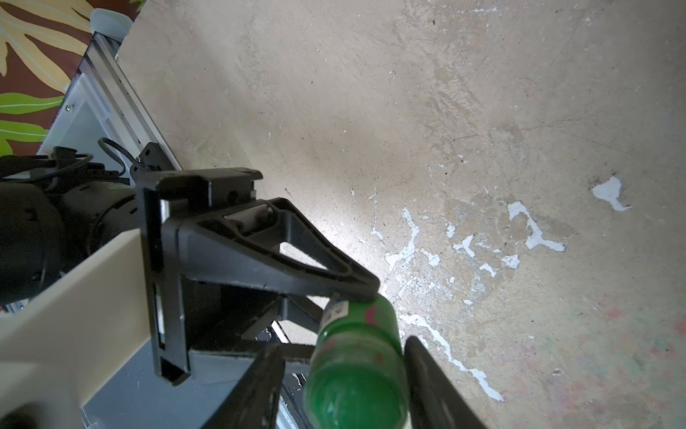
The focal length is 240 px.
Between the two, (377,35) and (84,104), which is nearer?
(377,35)

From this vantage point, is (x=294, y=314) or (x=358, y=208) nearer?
(x=294, y=314)

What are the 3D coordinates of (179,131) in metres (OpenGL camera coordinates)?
(-0.245, 0.117, -0.363)

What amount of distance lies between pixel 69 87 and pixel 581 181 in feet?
2.47

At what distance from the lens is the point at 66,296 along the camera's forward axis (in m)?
0.07

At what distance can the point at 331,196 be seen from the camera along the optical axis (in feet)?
0.98

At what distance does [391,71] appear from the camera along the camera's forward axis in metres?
0.27

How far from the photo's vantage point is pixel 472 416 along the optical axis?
0.06m

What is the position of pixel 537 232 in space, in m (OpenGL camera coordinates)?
(0.193, -0.017, -0.237)

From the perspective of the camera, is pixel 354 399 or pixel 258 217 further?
pixel 258 217

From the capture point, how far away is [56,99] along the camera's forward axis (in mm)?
428

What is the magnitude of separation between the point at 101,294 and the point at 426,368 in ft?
0.38

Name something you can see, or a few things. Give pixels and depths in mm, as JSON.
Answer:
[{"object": "lid", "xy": [356, 390], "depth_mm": 74}]

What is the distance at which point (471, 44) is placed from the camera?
0.24 metres

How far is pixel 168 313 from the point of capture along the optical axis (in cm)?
10.8

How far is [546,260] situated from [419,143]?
0.539 ft

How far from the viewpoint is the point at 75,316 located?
0.08 m

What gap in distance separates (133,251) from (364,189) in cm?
22.0
